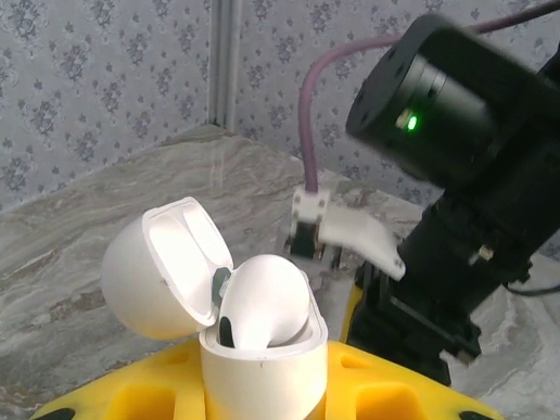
the white charging case at x=266, y=392 depth value ... 0.06 m
the spot at pixel x=194, y=134 depth value ... 0.80 m
the spot at pixel x=129, y=21 depth value ... 0.62 m
the spot at pixel x=293, y=169 depth value ... 0.74 m
